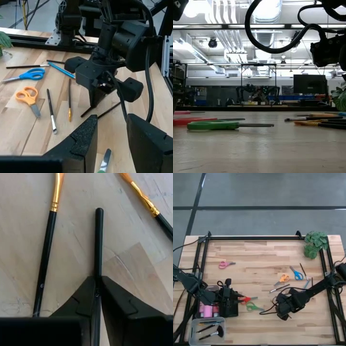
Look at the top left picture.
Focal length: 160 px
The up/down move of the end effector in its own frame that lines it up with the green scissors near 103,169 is 17.9 cm down.
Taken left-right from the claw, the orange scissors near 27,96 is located 19.0 cm to the left.
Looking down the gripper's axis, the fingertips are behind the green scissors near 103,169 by 13.6 cm.
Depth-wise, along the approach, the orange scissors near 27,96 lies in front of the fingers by 29.4 cm.
